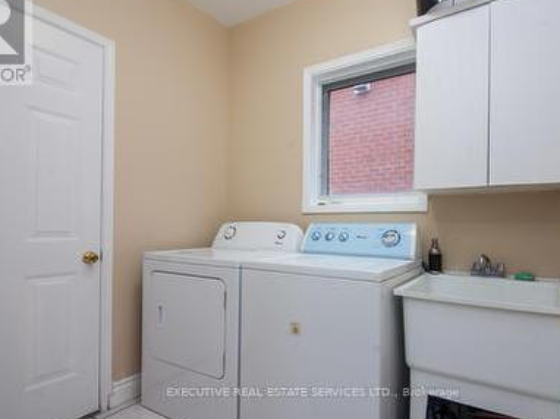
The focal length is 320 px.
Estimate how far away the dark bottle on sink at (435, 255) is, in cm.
171.5
